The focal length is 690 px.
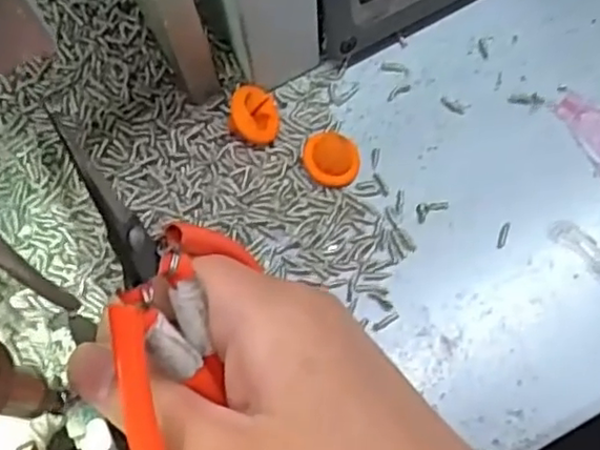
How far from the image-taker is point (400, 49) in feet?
0.843

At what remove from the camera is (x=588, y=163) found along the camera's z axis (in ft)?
0.779

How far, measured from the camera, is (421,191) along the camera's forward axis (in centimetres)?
23.8

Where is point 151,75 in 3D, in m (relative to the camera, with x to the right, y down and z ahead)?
(-0.055, -0.056, 0.254)

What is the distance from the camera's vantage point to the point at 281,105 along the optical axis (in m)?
0.250

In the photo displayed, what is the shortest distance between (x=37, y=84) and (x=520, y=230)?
182 millimetres

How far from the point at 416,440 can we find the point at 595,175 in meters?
0.127

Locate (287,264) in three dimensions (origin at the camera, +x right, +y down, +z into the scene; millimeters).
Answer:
(-4, 13, 232)

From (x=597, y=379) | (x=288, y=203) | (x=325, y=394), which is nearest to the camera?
(x=325, y=394)

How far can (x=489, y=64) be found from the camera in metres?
0.252

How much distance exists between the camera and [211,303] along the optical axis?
0.165 meters

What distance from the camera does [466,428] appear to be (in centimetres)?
21.2

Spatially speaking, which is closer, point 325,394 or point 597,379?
point 325,394

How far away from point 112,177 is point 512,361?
0.484 ft

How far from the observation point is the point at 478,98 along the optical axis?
0.248 meters

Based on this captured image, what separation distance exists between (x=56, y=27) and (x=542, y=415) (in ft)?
0.726

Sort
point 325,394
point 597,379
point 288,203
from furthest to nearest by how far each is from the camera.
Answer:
1. point 288,203
2. point 597,379
3. point 325,394

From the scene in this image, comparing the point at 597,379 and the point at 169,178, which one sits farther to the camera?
the point at 169,178

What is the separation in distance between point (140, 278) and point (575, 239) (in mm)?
149

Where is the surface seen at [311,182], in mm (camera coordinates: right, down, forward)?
(4, -15, 240)

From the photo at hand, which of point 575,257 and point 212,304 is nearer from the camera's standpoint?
point 212,304

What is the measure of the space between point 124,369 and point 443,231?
12.7cm

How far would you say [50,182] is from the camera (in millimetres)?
244
